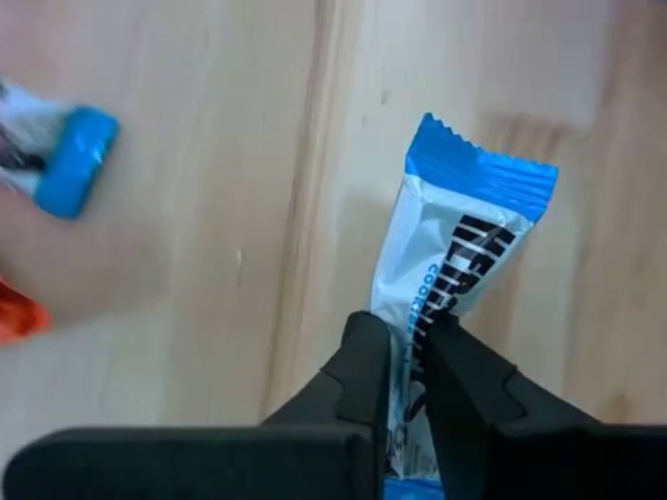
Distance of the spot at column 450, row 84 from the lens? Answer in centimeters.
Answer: 15.1 centimeters
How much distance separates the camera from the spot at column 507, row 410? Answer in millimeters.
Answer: 61 millimeters
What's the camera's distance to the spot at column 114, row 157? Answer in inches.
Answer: 5.7 inches
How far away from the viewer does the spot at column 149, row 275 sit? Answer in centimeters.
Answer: 14.4 centimeters
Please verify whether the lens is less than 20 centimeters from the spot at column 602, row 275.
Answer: yes
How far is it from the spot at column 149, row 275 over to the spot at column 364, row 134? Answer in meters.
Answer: 0.082 meters
